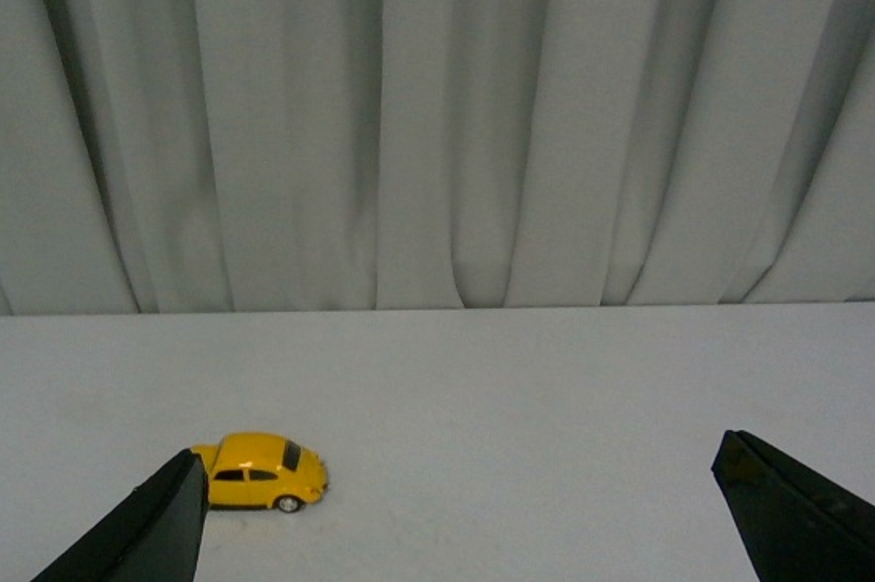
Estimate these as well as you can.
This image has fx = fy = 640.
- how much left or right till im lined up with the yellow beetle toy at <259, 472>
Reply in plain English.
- Roughly 3.2 inches to the left for the yellow beetle toy at <259, 472>.
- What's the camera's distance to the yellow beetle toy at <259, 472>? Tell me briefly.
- Somewhere near 15.0 inches.
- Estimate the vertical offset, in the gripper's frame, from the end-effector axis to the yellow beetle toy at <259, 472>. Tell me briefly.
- Move 8.1 inches down.
